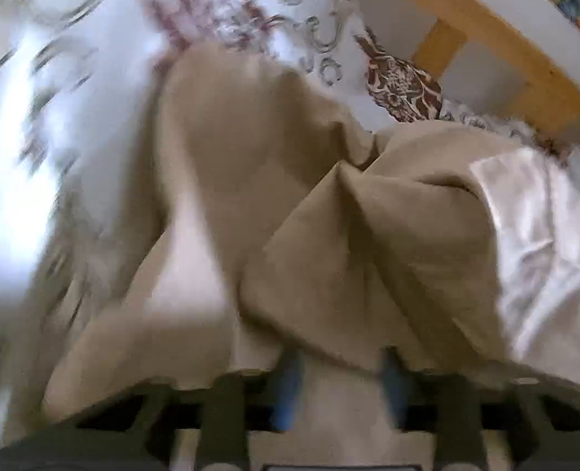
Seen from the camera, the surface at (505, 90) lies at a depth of 56.3 centimetres.
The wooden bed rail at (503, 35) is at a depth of 48.8 centimetres.
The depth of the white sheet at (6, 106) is 13.9 centimetres.
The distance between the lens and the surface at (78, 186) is 16.7 centimetres.
